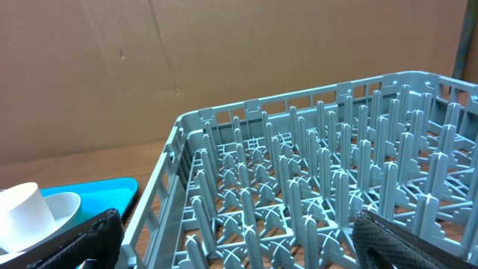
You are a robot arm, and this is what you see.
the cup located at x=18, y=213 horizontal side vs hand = left
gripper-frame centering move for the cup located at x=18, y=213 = 29 centimetres left, then 15 centimetres down
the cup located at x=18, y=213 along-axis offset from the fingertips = 17 centimetres
